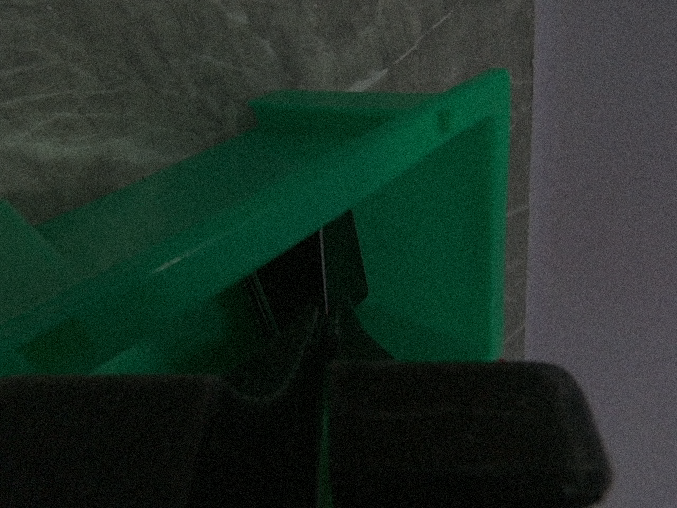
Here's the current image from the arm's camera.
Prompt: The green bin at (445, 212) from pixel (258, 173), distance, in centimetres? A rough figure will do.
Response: 7 cm

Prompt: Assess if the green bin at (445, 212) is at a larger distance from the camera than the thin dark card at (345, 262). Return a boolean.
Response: false

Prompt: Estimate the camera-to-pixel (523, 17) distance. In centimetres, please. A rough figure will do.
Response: 28 cm

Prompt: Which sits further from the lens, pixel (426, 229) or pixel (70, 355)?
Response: pixel (426, 229)

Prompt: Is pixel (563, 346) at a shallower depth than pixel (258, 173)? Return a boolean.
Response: false

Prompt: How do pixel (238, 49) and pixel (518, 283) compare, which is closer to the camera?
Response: pixel (238, 49)

